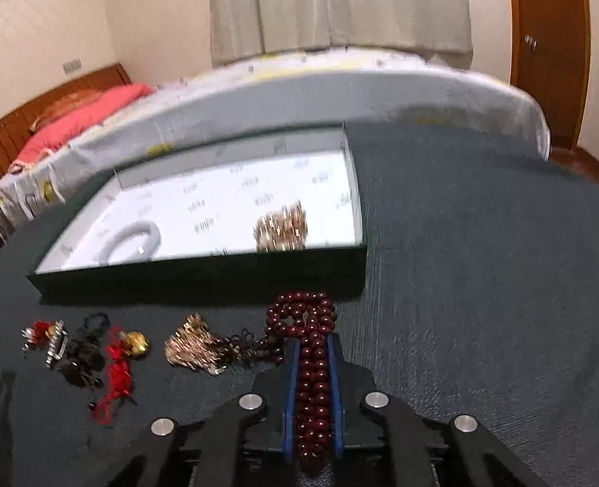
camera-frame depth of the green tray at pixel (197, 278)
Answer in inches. Roughly 6.8 inches.
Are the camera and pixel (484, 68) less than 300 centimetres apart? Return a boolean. True
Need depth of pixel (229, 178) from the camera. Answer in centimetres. It's roughly 31.3 centimetres from the lens.
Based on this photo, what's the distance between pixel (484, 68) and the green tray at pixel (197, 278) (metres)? Close to 2.196 metres.
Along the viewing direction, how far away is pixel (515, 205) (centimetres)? It's about 20.9 centimetres away.
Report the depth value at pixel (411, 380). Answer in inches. Approximately 4.7 inches.
